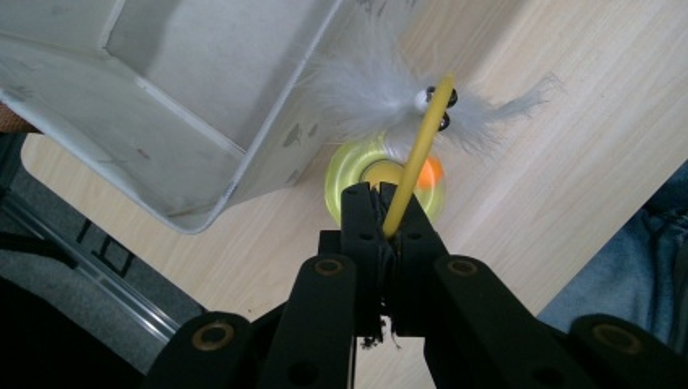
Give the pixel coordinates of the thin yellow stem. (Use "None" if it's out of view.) (414,162)
